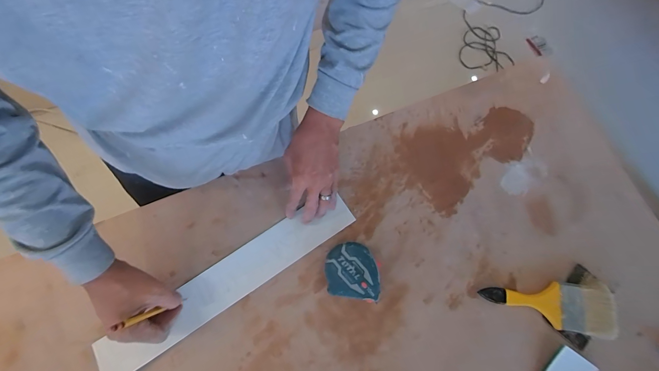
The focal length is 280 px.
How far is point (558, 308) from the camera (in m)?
0.45
